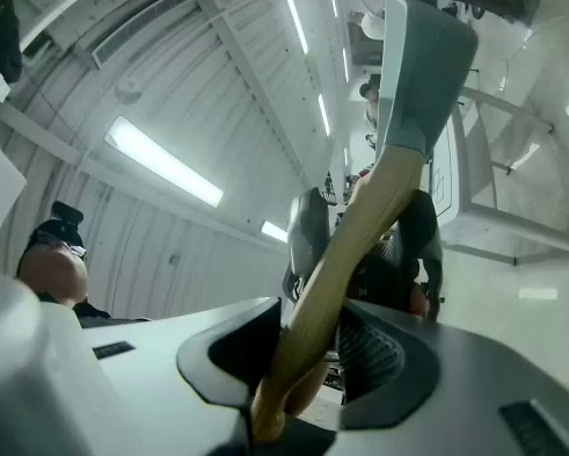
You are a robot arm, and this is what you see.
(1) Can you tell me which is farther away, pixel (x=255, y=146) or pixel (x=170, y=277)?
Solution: Pixel (x=255, y=146).
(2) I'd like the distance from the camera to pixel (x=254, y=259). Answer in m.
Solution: 3.39 metres.
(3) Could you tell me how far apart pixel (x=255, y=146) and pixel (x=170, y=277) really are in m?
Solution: 2.14 metres.
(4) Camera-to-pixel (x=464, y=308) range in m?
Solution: 1.06 metres.
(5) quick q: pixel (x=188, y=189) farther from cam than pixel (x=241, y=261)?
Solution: No.
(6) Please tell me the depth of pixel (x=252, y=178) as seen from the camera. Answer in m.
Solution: 2.74 metres.
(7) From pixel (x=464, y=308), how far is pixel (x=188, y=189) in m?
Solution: 2.76 metres.
